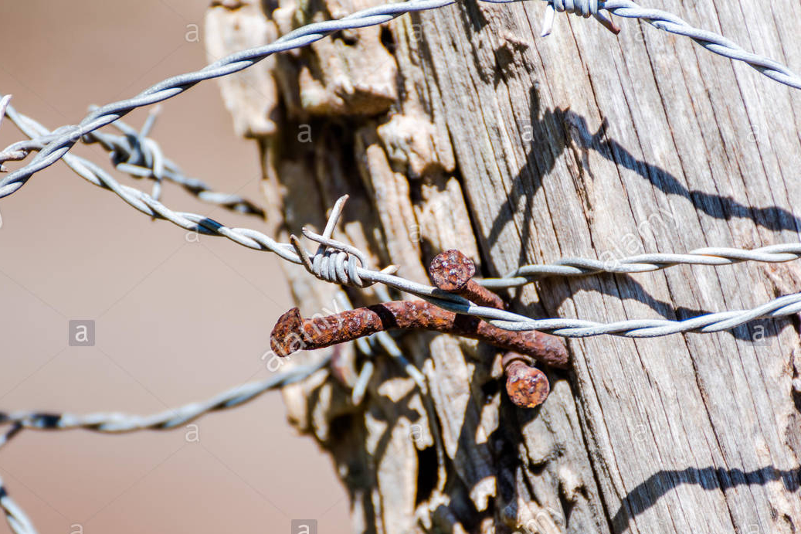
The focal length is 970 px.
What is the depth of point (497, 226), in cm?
25.0
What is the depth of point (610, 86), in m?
0.229
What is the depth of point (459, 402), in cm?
27.3
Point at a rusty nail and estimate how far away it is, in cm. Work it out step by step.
Location: (409, 318)
Endpoints: (276, 323), (564, 343)
Apparent size = √((564 − 276)² + (343 − 323)²) = 289 px
True size ≈ 6.8 cm
Distance from the camera = focal length × true size ÷ apparent size = 970 × 6.8 ÷ 289 = 22.8 cm
